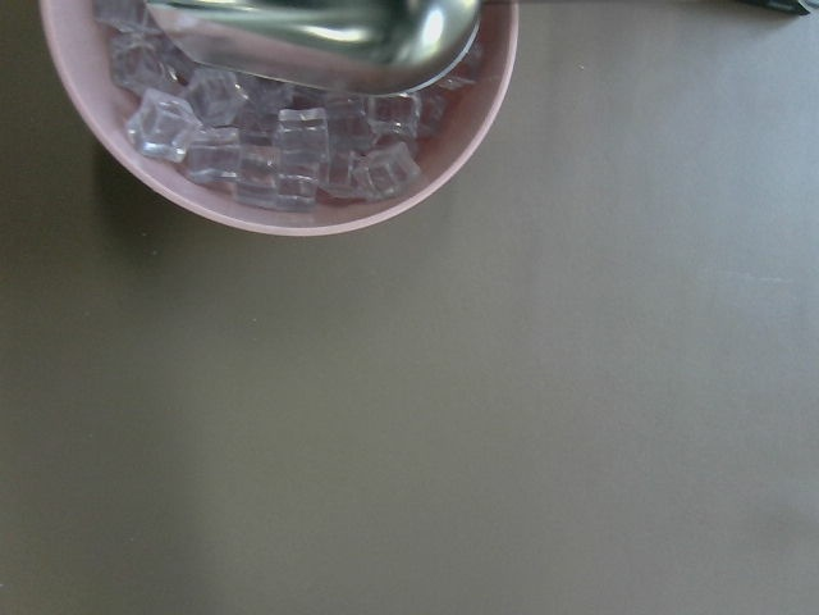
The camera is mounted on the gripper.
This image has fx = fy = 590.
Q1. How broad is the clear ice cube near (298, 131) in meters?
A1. I'd estimate 0.026 m.

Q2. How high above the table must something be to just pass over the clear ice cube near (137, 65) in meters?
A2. It reaches 0.062 m.

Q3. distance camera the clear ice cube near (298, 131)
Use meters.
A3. Estimated at 0.290 m.

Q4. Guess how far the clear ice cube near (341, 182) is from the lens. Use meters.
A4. 0.299 m or so.

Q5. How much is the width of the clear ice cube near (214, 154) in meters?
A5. That'd be about 0.025 m.

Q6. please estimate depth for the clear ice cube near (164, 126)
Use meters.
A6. 0.267 m, roughly.

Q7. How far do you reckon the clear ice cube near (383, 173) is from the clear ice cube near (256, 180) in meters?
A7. Best guess: 0.063 m.

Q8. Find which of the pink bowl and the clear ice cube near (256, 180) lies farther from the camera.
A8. The clear ice cube, it's more distant.

